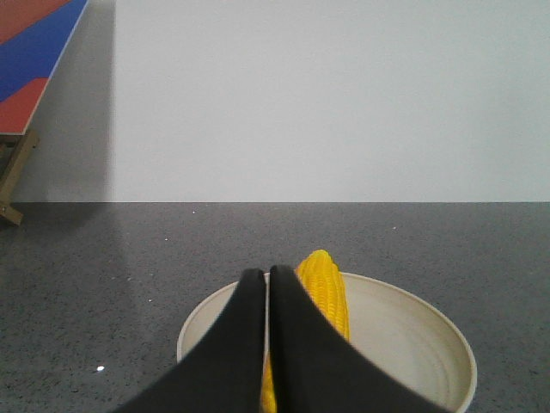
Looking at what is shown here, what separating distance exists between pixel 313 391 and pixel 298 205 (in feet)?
1.82

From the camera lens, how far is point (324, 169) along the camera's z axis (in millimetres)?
673

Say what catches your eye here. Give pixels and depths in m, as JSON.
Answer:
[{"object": "beige plate", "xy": [412, 345], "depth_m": 0.311}, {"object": "cob", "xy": [326, 288], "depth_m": 0.309}]

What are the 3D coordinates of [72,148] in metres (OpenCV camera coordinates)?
(-0.295, -0.063, 0.657)

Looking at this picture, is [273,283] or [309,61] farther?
[309,61]

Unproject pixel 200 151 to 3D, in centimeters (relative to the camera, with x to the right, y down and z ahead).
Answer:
(-10.1, -6.0, 66.3)

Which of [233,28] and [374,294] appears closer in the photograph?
[374,294]

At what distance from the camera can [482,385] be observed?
0.29 m

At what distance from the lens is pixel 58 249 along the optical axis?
49.3cm

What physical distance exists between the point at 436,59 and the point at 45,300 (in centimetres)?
58.3

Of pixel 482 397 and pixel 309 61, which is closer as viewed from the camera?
pixel 482 397

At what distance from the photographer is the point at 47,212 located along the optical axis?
1.947 feet

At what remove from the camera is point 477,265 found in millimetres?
458

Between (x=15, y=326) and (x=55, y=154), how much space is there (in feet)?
1.22

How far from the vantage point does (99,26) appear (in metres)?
0.60

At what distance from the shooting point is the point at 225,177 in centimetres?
67.5

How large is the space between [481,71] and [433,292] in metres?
0.39

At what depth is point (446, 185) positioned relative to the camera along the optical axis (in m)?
0.68
